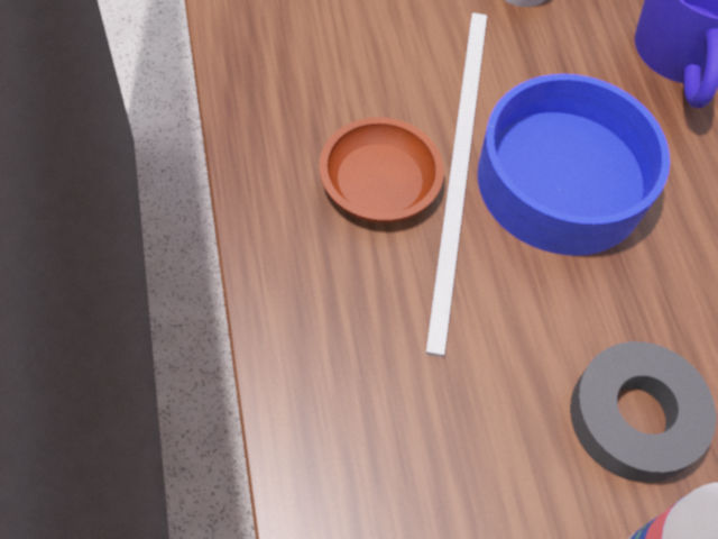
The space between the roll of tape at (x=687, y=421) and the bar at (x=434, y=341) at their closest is 7 centimeters.
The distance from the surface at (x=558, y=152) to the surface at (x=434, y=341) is 15 centimeters.
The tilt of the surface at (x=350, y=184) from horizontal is 0 deg.
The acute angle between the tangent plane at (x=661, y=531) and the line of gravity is 0 deg.
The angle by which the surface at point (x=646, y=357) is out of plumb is 90 deg.
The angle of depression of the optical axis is 61 deg.
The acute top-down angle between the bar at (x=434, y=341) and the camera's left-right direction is 81 deg.
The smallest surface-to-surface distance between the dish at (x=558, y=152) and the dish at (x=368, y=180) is 2 centimeters.
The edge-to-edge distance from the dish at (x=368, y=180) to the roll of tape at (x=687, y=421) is 13 centimeters.
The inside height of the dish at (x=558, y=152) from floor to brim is 3 centimeters.
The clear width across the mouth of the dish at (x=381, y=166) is 6 centimeters.
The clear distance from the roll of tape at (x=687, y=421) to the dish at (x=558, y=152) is 6 centimeters.
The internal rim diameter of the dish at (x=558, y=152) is 10 centimeters.
